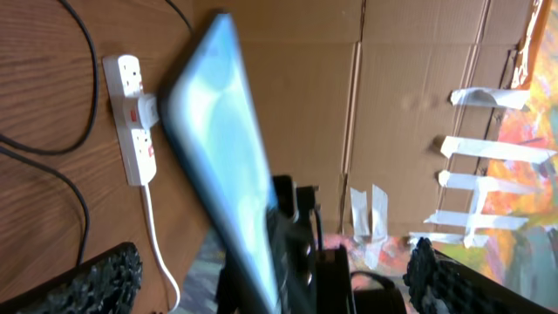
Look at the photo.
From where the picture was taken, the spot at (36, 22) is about 11.7 inches away.
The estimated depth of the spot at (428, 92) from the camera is 30.7 inches.
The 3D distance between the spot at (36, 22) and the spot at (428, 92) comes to 32.5 inches.
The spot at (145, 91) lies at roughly 20.4 inches from the camera.
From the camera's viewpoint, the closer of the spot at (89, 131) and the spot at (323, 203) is the spot at (89, 131).
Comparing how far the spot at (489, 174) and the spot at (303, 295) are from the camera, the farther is the spot at (489, 174).
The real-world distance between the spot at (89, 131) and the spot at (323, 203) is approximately 27.5 inches.
